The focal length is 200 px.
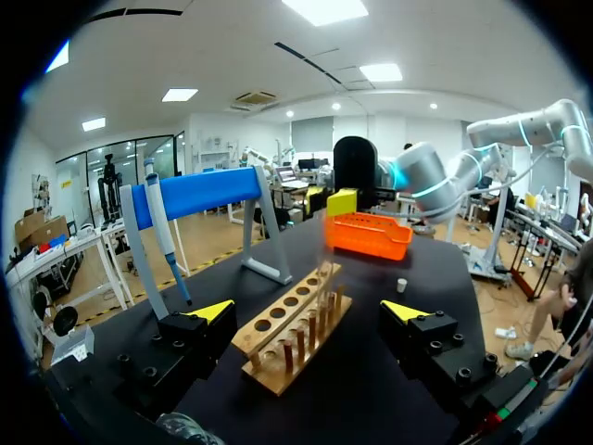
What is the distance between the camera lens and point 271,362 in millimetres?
237

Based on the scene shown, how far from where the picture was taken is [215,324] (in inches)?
3.13

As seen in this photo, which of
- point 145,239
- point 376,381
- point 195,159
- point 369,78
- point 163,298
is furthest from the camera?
point 195,159

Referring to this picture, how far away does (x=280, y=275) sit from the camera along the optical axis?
0.45 m

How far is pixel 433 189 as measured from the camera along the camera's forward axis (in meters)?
0.35

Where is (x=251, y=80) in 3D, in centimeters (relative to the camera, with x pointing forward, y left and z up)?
(254.6, 94.8, 262.1)

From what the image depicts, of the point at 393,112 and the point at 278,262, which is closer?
the point at 278,262

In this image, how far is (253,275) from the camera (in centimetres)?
48.6

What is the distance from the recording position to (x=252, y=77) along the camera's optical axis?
2442 millimetres

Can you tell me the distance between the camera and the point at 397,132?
4182mm

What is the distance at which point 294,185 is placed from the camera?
2.23m

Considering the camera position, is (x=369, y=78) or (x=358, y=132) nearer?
(x=369, y=78)

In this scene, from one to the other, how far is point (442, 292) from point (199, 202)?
55.9 centimetres

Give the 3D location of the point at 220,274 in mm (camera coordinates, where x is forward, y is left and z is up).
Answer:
(484, 229, -114)

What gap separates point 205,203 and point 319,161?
18.973 ft

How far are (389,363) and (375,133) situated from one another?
540.0cm

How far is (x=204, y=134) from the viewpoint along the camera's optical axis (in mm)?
3881

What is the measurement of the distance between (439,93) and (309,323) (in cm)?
408.0

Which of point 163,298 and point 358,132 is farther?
point 358,132

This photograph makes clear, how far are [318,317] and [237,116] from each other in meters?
5.60

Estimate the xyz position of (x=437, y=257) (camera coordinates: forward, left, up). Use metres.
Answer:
(0.553, -0.440, -0.084)

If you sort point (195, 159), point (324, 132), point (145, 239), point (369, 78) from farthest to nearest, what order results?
point (324, 132) > point (195, 159) > point (145, 239) > point (369, 78)

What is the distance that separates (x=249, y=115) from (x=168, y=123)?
92.51 inches
